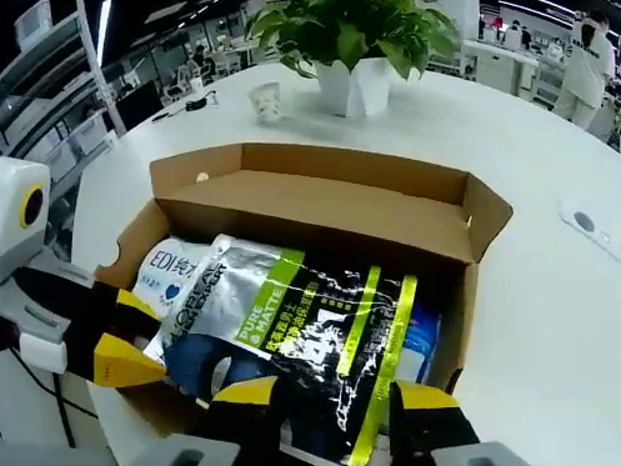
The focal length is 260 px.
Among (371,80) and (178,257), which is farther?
(371,80)

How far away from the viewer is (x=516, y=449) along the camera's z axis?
3.81 inches

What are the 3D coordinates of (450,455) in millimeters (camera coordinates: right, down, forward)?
(34, 55, 41)

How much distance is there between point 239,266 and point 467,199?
0.698 feet

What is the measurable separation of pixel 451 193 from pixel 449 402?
234 millimetres

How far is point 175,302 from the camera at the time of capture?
176 mm

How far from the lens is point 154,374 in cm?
11.7

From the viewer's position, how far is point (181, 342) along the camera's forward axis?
14.8cm

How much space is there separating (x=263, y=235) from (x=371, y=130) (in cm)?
33.9

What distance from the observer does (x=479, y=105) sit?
0.511 meters

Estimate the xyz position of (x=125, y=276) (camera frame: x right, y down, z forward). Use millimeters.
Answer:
(-189, 38, 218)

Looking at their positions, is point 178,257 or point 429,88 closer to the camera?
point 178,257

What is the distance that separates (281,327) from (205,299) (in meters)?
0.061

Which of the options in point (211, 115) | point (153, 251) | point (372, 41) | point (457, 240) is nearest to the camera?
point (457, 240)

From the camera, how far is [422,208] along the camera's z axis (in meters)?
0.229

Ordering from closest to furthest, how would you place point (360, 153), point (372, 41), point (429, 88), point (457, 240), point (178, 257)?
point (457, 240), point (178, 257), point (360, 153), point (372, 41), point (429, 88)

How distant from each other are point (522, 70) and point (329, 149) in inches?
128.89

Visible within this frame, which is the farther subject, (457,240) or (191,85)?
(191,85)

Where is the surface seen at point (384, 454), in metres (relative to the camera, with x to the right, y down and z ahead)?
(0.033, 0.104, 0.088)

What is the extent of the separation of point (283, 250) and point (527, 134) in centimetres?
57.6

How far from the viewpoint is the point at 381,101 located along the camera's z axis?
486 millimetres

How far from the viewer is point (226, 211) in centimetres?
20.1

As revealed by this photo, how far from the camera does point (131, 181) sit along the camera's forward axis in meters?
0.523
